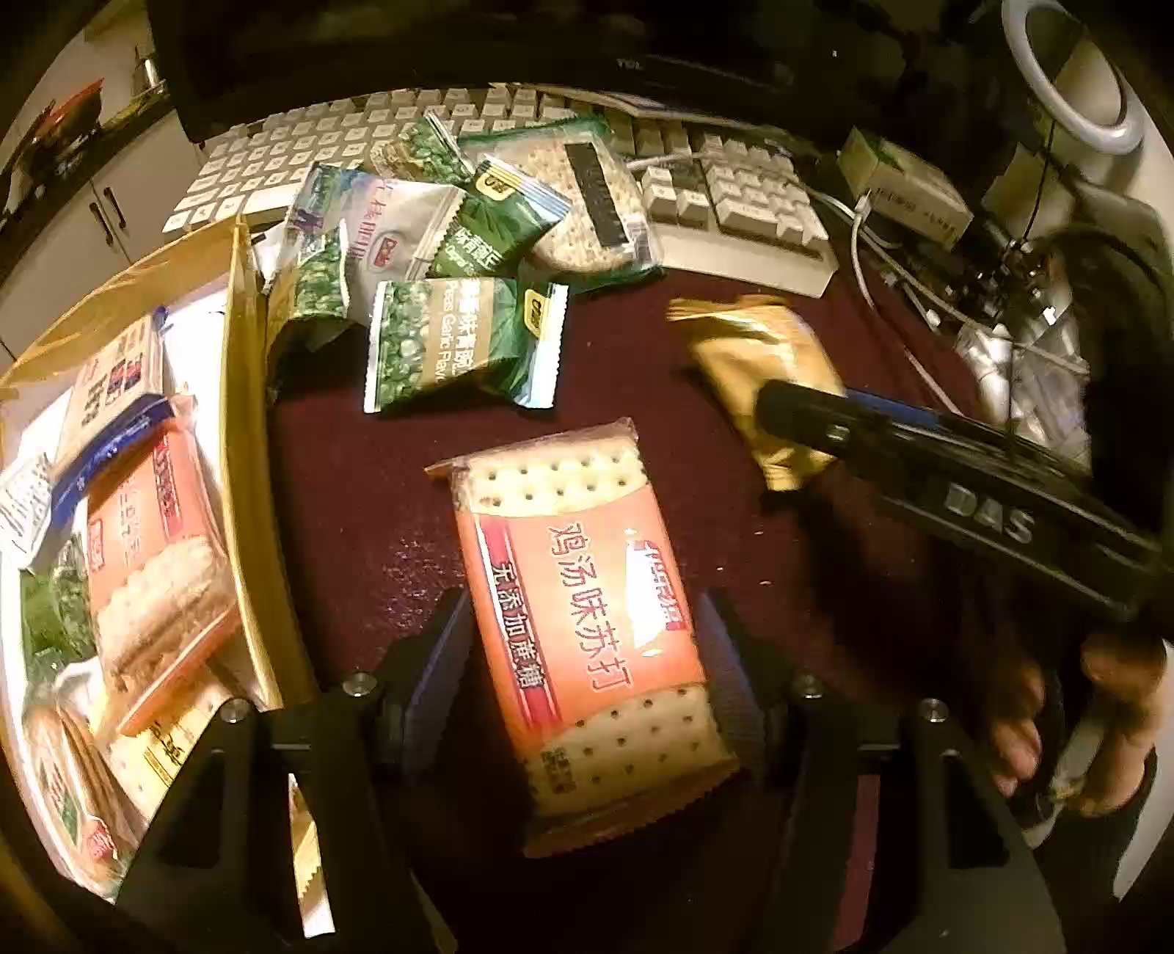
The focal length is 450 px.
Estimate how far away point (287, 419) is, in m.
0.142
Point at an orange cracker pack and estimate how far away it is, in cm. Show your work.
Position in the image: (588, 632)
Edge pixels: (485, 659), (690, 610)
Size in pixels = √((690 − 485)² + (659 − 610)²) = 211 px
True size ≈ 5.3 cm
Distance = focal length × true size ÷ size in pixels = 450 × 5.3 ÷ 211 = 11.3 cm
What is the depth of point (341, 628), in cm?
11.9
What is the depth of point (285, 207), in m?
0.166
